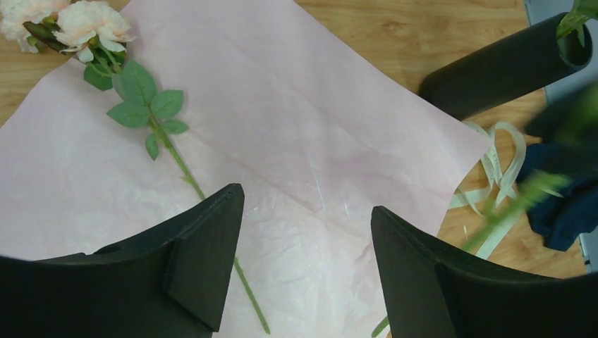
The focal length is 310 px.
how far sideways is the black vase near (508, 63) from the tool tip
right: 25.8 centimeters

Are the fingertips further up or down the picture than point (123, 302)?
up

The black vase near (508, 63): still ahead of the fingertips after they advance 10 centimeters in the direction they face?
yes

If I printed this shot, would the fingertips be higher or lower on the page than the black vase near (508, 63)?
lower

